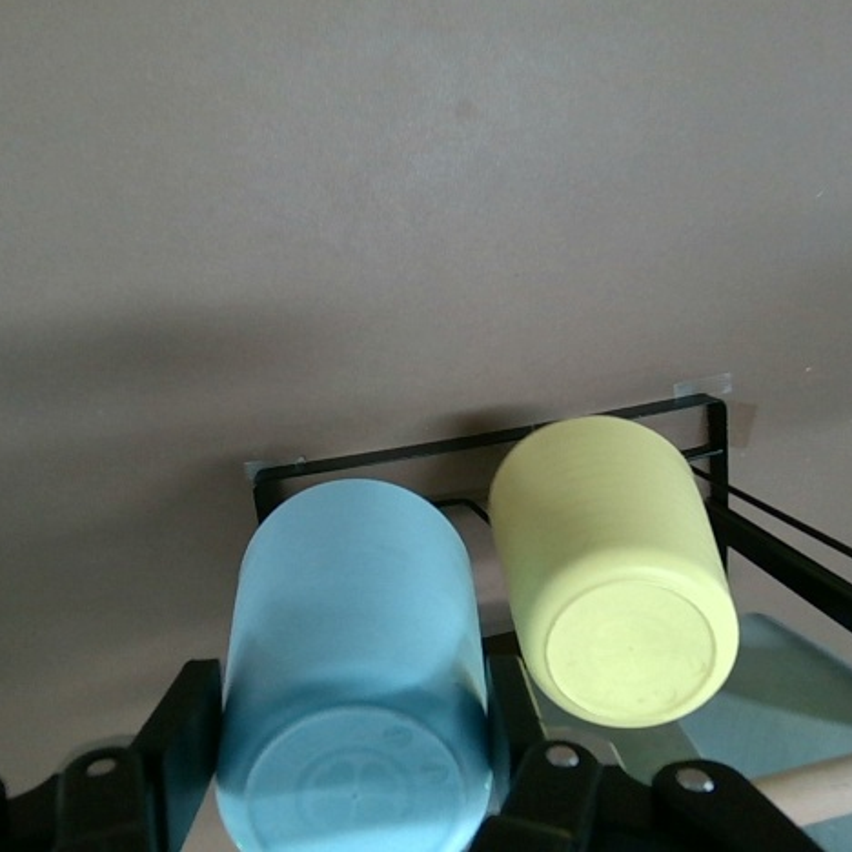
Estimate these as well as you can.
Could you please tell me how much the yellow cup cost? Can't tell from the photo.
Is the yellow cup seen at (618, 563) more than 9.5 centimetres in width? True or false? false
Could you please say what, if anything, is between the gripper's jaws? A light blue cup is between the gripper's black jaws.
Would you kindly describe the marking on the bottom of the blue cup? Faint circular molded markings.
